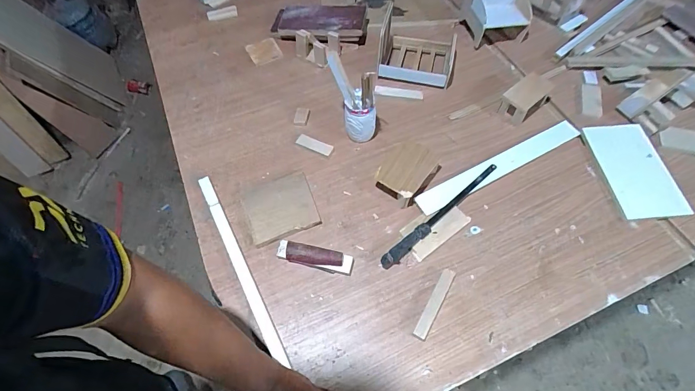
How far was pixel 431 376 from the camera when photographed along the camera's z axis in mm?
547

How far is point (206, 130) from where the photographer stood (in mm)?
773

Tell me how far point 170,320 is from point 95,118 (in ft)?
5.043

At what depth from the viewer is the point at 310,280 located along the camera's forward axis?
2.032 ft

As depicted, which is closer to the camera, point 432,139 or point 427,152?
point 427,152

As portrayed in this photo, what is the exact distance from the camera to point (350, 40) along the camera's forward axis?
88.1 centimetres

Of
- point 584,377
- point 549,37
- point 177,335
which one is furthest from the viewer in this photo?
point 584,377

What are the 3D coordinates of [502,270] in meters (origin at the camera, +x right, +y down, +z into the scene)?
(0.267, 0.128, 0.623)

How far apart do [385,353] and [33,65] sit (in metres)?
1.600

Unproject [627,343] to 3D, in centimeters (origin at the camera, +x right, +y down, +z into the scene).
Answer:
(94.0, 49.6, 121.8)

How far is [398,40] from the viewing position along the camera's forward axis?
880mm

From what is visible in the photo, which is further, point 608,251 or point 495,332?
point 608,251

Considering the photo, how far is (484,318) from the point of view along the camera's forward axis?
58.8 cm

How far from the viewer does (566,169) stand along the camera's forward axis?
2.367 feet

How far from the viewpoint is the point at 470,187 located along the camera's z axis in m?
0.699

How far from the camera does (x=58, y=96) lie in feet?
4.606

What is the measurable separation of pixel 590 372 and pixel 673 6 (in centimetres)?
109.7

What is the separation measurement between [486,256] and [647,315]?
107.2 centimetres

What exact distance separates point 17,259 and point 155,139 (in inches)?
61.66

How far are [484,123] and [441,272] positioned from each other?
0.358m

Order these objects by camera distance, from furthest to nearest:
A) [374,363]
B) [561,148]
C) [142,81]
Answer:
1. [142,81]
2. [561,148]
3. [374,363]

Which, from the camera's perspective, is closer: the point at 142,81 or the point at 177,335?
the point at 177,335

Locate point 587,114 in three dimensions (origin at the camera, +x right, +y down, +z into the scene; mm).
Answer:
(524, -177, 794)
